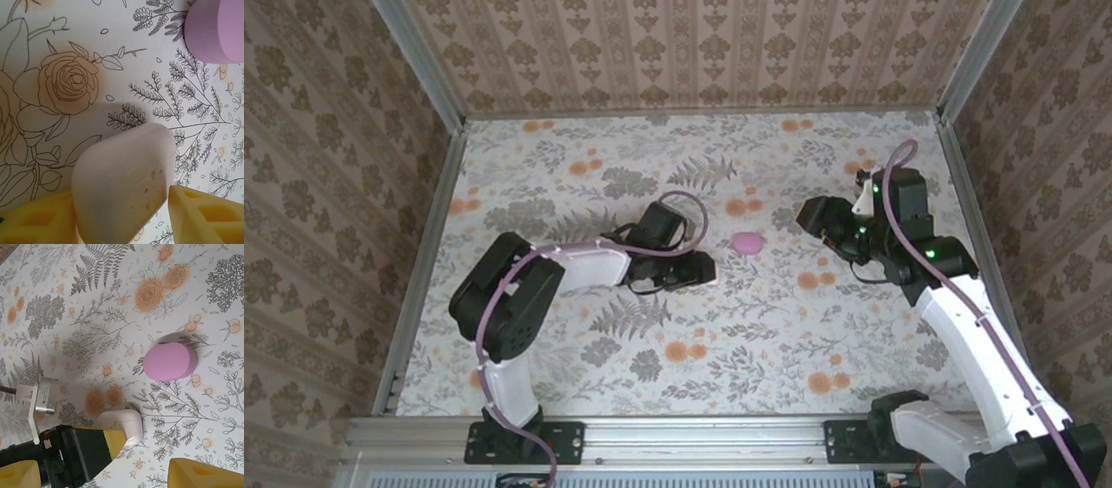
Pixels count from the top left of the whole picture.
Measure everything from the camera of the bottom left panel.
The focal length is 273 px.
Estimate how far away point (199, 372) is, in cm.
30.1
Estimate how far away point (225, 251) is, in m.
0.291
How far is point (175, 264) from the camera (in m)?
0.332
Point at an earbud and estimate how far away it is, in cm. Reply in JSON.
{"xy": [169, 360], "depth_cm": 30.0}
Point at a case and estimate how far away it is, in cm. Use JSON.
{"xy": [126, 423], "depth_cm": 34.1}
